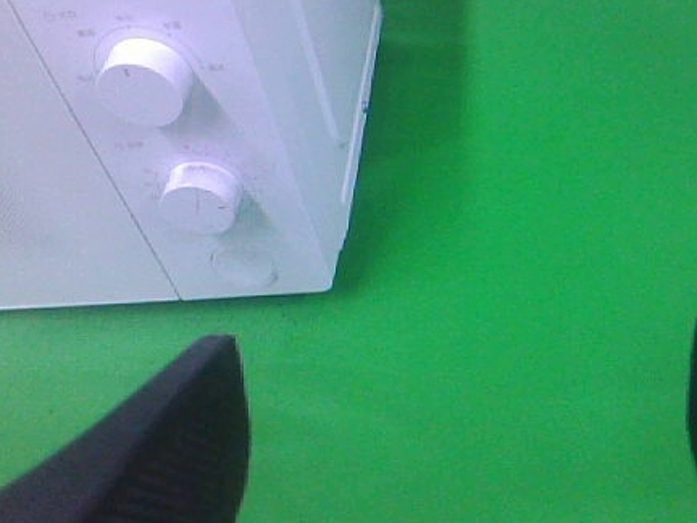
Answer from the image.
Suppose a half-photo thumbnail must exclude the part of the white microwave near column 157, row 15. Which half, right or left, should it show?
right
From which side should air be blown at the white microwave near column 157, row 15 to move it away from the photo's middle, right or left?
right
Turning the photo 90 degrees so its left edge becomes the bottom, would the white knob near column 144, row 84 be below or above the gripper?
below
